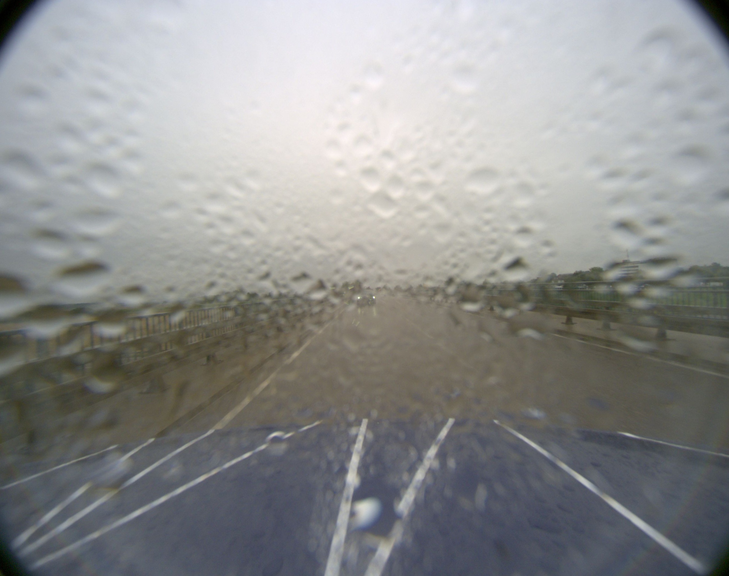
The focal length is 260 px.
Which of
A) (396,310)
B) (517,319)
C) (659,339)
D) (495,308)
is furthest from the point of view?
(396,310)

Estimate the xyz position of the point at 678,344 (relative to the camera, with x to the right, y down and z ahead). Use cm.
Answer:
(704, 122, 577)

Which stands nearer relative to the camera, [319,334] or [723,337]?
[723,337]

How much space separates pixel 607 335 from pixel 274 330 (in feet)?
31.3

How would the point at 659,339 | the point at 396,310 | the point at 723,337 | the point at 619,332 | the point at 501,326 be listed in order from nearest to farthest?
the point at 723,337 < the point at 659,339 < the point at 619,332 < the point at 501,326 < the point at 396,310

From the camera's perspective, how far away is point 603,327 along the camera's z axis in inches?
317

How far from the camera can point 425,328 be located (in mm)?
10095

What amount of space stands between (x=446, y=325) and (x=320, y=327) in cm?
539

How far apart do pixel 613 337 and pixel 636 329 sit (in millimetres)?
770

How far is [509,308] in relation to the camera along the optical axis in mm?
11639

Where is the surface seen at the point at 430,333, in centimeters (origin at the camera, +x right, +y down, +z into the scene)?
(226, 148, 893)

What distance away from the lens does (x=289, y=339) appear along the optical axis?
27.2 ft

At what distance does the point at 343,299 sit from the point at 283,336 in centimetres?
2424

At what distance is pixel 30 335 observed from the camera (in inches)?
2698

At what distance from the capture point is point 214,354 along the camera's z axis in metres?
4.82

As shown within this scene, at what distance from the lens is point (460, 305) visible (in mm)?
18444

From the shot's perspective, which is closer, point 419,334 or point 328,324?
point 419,334

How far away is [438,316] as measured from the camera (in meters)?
13.7

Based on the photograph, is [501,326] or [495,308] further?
[495,308]

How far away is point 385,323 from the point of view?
459 inches

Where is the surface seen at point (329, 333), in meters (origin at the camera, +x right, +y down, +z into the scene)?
(-1.37, 1.60, 9.58)

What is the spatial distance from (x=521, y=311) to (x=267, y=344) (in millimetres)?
9956

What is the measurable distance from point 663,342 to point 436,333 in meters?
5.33
